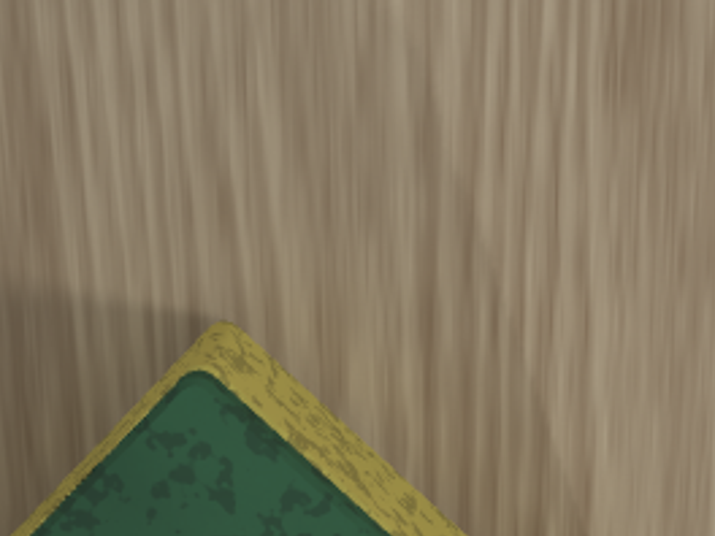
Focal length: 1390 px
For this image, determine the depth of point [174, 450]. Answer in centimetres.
Seen from the camera, point [174, 450] lies at a depth of 19.3 cm.
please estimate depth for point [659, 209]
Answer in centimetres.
The z-distance from the camera to point [659, 209] is 22.5 cm.
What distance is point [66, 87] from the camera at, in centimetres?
Judging by eye, point [66, 87] is 22.3 cm from the camera.
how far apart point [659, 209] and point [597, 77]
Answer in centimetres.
Taking depth into account, point [659, 209] and point [597, 77] are 2.4 cm apart.
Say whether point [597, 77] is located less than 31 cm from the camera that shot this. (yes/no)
yes
